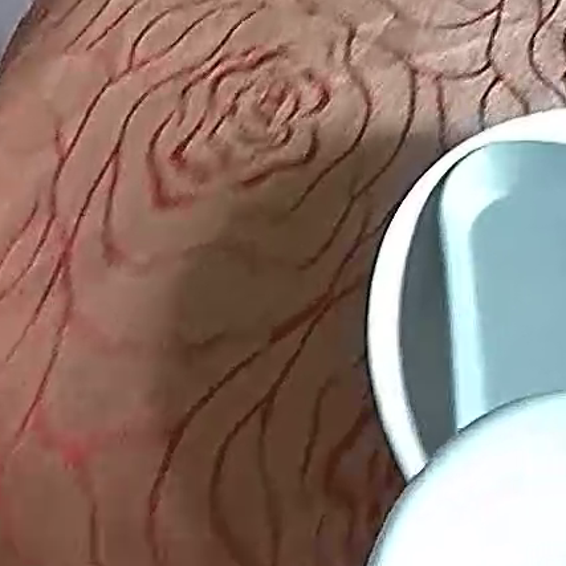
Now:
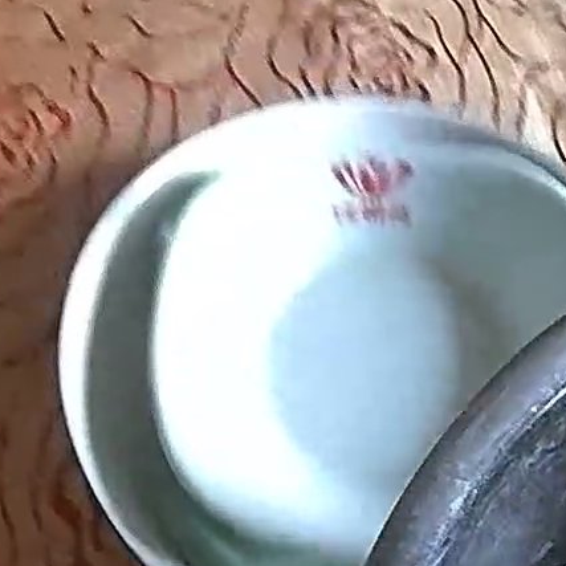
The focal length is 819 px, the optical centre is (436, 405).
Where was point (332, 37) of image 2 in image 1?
out of view
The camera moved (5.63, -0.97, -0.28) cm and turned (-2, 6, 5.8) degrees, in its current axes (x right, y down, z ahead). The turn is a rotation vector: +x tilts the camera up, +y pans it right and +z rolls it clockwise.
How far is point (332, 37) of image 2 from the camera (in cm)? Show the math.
Same point in image 1: out of view, so can't triangulate
Depth ≈ 30.6 cm
